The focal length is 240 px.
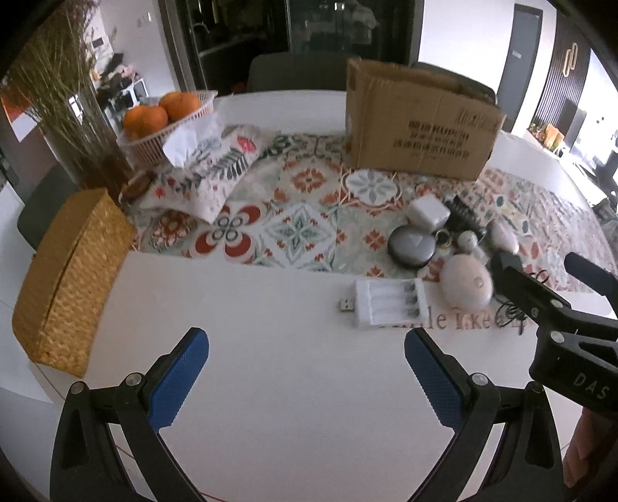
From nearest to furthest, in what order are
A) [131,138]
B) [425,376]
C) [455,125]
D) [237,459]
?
[425,376] → [237,459] → [455,125] → [131,138]

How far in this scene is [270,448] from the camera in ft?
0.555

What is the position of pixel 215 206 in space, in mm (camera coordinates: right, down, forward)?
(-113, -71, 275)

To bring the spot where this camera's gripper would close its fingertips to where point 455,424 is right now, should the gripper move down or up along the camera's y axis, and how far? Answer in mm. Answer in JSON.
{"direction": "down", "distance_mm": 20}

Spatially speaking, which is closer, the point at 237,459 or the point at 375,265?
the point at 237,459

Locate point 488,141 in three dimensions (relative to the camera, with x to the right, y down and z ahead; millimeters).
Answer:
(286, -191, 254)

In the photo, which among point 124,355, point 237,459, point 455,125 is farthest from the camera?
point 455,125

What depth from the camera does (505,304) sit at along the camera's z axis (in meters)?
0.215

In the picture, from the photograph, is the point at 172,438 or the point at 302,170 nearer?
the point at 172,438

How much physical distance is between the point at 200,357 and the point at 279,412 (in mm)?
133

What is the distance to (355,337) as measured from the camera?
0.221 metres

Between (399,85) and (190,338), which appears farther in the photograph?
(399,85)

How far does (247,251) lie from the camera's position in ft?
0.906

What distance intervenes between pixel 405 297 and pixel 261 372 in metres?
0.166

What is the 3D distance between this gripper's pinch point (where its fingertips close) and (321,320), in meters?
0.104

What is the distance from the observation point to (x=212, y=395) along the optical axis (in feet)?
0.642

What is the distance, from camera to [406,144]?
29.4 cm

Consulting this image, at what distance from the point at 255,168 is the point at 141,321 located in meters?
0.285

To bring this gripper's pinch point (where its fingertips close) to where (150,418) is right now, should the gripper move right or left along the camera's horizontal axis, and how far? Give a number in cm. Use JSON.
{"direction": "left", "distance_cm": 5.0}

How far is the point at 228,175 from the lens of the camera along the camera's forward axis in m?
0.298

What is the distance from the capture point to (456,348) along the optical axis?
0.204 meters

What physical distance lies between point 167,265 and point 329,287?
0.680 ft

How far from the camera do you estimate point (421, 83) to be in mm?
304

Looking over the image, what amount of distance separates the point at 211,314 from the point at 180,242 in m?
0.120

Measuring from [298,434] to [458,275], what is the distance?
224mm

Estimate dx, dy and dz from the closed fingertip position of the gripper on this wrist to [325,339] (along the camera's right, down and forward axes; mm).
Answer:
(19, 40, 91)

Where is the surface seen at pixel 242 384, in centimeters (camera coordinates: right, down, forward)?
(-6.2, 11.7, 20.2)
